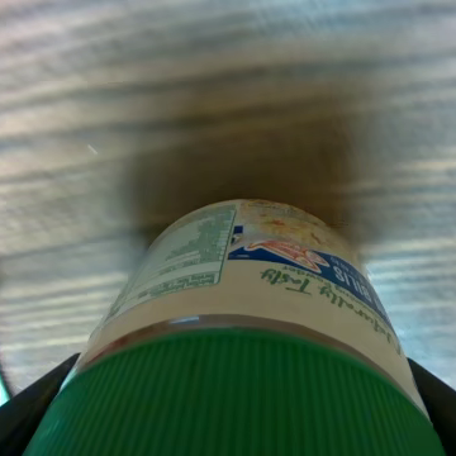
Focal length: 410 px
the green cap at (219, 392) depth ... 5.5 centimetres
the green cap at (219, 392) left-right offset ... 0.3 centimetres left
